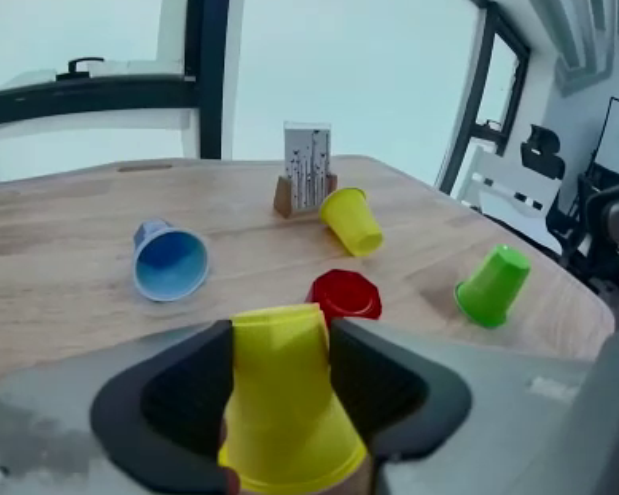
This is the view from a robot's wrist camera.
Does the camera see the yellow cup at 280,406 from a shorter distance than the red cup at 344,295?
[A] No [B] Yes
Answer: [B]
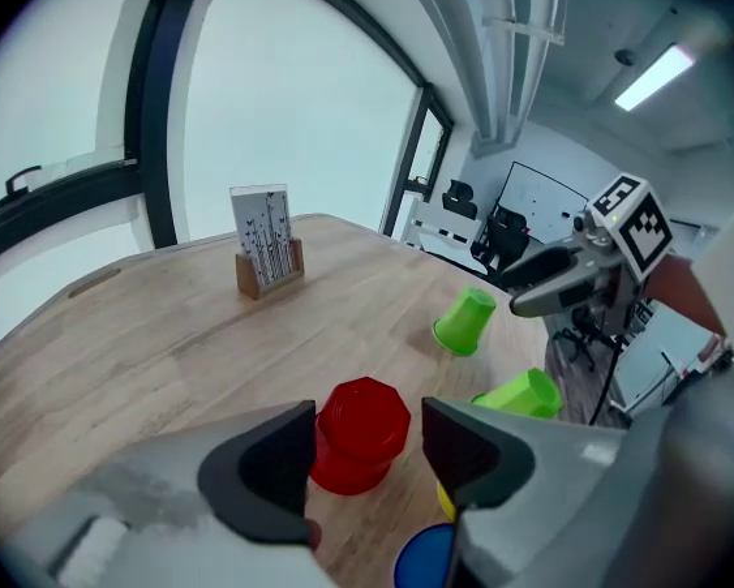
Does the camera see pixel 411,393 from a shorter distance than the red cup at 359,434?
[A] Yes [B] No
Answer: [B]
